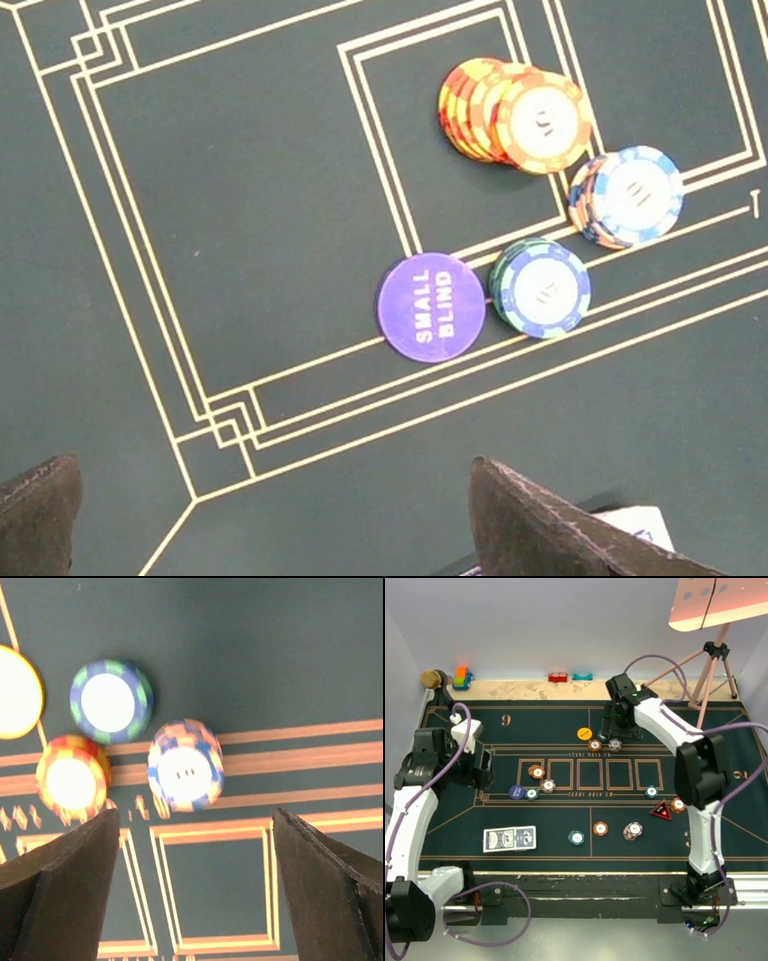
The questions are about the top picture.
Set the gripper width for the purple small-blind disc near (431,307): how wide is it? The purple small-blind disc near (431,307): about 5 centimeters.
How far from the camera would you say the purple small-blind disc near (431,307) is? Approximately 28 centimeters.
